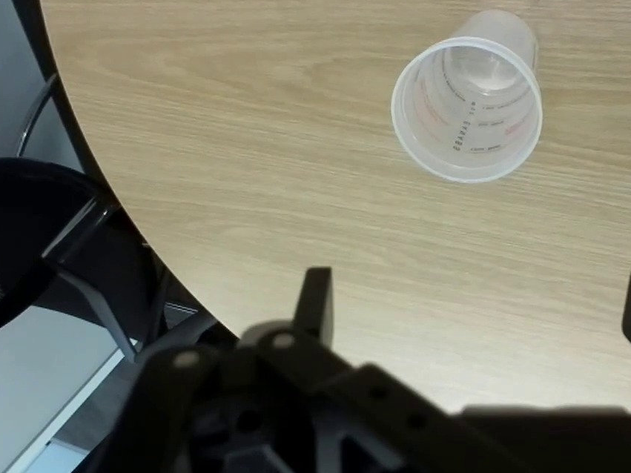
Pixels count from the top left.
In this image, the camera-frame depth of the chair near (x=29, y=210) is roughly 110.7 cm.
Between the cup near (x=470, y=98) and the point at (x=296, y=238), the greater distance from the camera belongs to the point at (x=296, y=238).
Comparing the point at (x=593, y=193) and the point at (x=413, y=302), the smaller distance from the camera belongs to the point at (x=593, y=193).
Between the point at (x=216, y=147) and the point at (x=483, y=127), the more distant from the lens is the point at (x=216, y=147).
